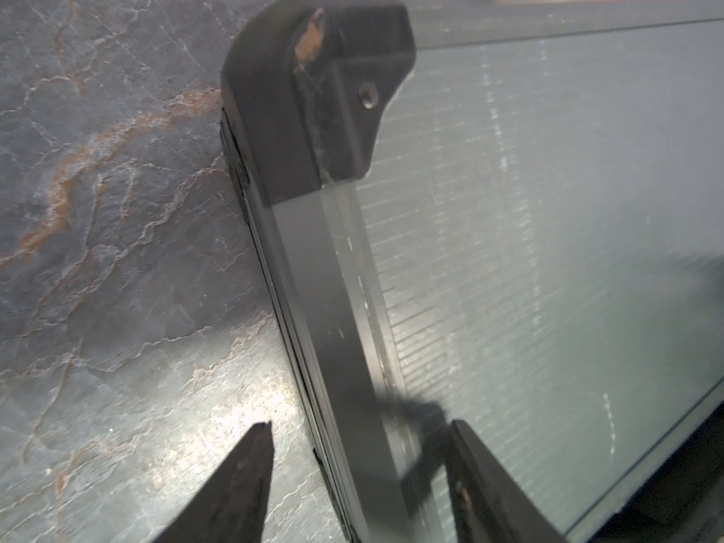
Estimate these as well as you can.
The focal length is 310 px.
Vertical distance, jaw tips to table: 8.8 cm
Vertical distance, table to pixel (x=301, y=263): 9.7 cm
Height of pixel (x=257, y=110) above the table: 9.6 cm
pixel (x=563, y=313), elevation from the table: 9.9 cm
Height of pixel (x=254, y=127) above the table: 9.4 cm
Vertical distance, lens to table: 17.4 cm
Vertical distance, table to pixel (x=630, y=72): 10.0 cm
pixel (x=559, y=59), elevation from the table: 9.9 cm
